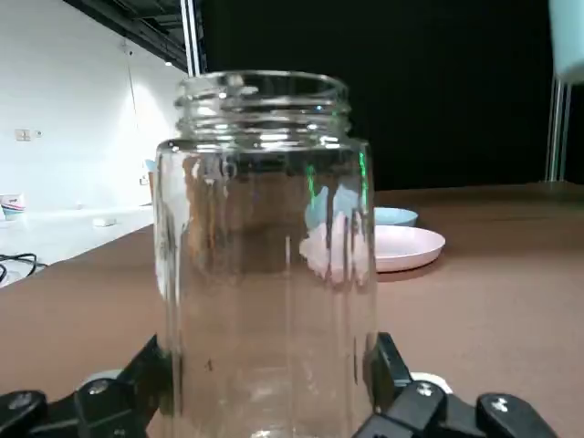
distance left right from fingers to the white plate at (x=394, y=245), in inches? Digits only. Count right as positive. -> +5.8
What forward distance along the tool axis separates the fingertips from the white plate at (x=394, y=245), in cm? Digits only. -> 35.5
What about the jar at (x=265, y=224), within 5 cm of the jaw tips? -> No.
